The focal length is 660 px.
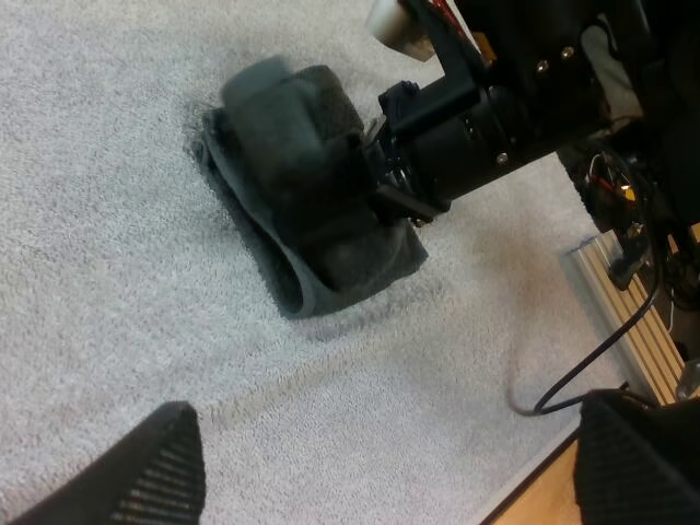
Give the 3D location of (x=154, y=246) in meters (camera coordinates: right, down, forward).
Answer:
(-0.116, -0.016, 0.367)

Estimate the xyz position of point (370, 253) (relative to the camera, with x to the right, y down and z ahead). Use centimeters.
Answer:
(0.3, -1.3, 38.3)

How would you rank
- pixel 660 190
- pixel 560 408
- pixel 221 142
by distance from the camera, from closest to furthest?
pixel 221 142 < pixel 560 408 < pixel 660 190

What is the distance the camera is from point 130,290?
0.349 m

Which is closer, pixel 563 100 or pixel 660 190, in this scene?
pixel 563 100

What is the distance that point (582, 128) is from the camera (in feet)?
1.023

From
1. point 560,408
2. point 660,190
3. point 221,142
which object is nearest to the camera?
point 221,142

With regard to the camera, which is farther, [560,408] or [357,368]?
[560,408]

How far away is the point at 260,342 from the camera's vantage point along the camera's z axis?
38.4 centimetres

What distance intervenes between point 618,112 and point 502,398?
25.3cm

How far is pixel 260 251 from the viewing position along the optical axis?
0.406 metres

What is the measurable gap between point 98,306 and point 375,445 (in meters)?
0.180

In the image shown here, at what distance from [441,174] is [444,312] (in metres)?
0.177

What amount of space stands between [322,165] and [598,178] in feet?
3.307

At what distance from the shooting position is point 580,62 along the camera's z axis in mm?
294

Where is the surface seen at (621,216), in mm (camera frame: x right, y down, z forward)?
(480, -111, 1256)

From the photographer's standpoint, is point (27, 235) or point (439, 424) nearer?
point (27, 235)

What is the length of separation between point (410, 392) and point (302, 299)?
10.1 cm

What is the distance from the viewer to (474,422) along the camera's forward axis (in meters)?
0.467

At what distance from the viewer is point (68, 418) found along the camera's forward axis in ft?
1.009

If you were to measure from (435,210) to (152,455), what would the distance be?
28.6 centimetres

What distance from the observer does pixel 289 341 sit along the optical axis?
39.7 cm

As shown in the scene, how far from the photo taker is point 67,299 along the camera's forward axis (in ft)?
1.074
